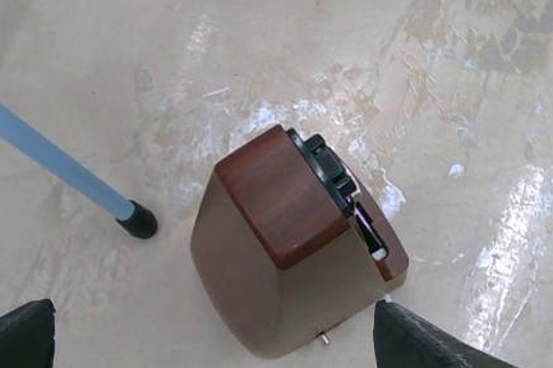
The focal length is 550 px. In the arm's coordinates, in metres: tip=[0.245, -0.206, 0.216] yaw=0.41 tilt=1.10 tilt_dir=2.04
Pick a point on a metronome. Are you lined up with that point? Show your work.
Metronome: pixel (285, 243)
Going straight down, the gripper lands at: (249, 335)
Error right in the picture ≈ 0.020 m
Error up in the picture ≈ 0.020 m
Picture right, in the arm's axes = (cos(yaw), sin(yaw)) = (cos(0.41), sin(0.41)) = (0.917, 0.399)
Picture up, in the arm's axes = (-sin(yaw), cos(yaw)) = (-0.399, 0.917)
Move = error right × picture right + error up × picture up = 0.020 × (0.917, 0.399) + 0.020 × (-0.399, 0.917) = (0.010, 0.026) m
Goal = tip + move = (0.245, -0.206) + (0.010, 0.026) = (0.255, -0.180) m
Length of the move = √(0.010² + 0.026²) = 0.028 m
Lined up (within 0.02 m)? 0.028 ≥ 0.02, so no
